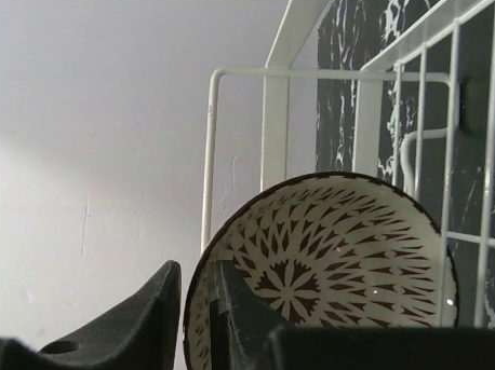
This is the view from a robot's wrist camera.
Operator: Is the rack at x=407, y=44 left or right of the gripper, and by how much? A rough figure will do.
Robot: 0.10 m right
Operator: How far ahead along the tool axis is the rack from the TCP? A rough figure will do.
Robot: 0.12 m
